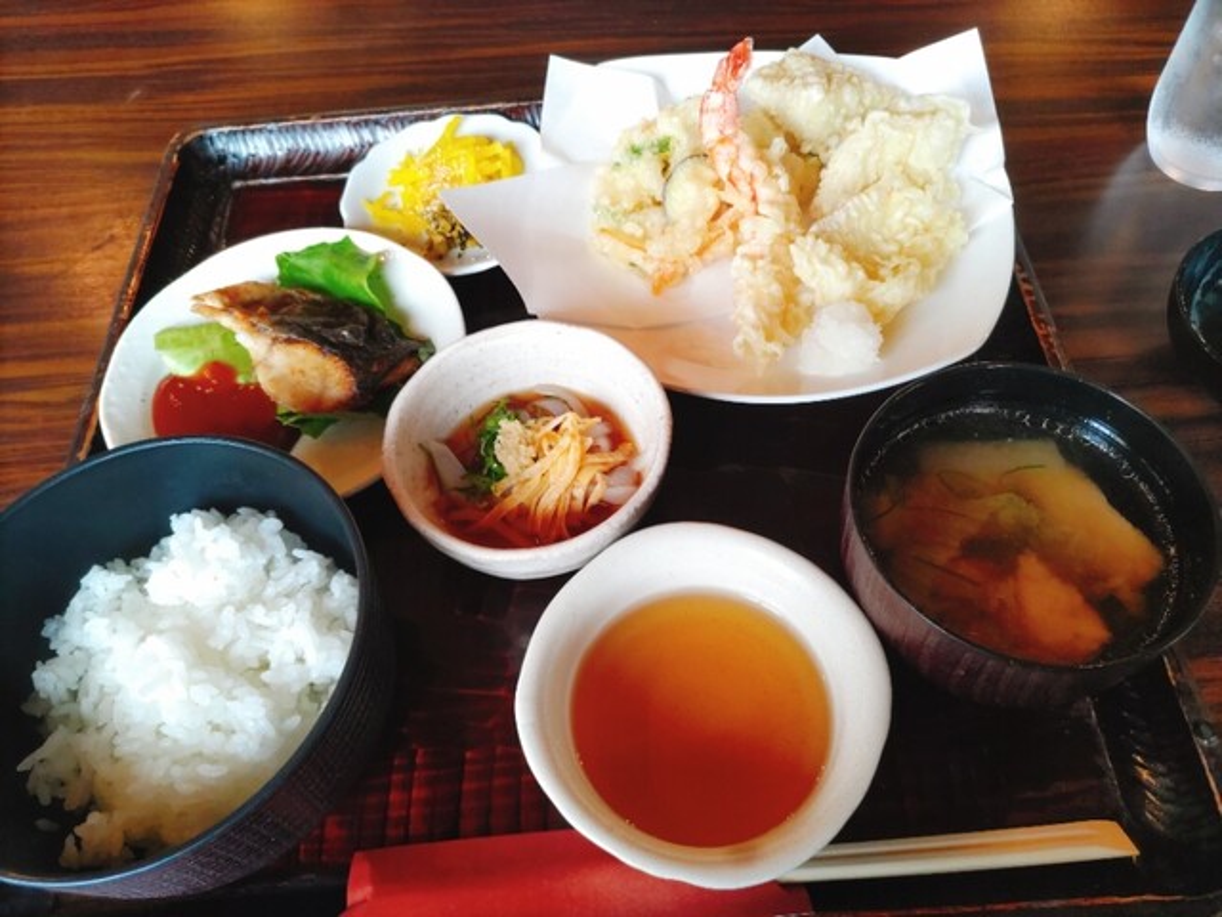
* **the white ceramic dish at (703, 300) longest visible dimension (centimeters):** 22
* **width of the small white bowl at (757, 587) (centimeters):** 10
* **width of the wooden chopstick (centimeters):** 1
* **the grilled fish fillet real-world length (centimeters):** 8
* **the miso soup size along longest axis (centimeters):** 9
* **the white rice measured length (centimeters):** 11
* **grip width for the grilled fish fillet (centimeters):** 4
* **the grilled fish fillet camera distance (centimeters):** 43
